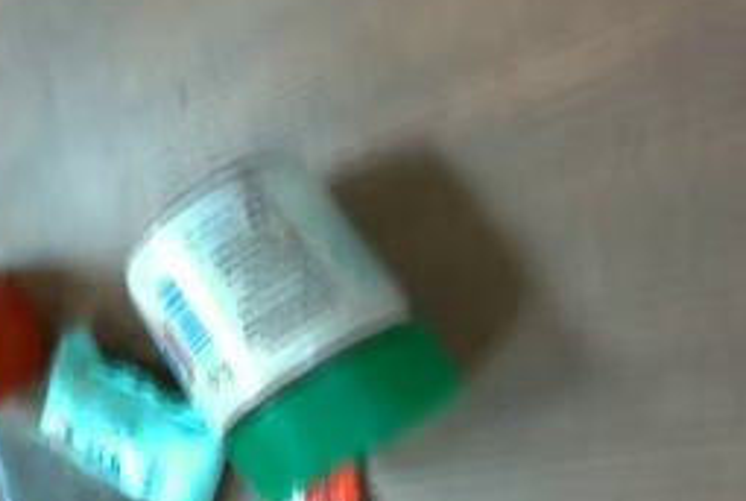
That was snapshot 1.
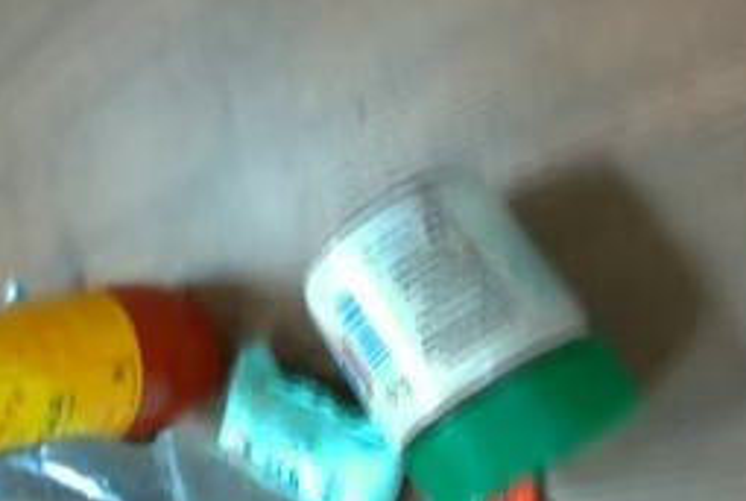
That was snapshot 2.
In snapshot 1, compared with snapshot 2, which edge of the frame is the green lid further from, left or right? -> Right.
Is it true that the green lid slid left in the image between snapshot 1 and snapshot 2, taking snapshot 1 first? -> No.
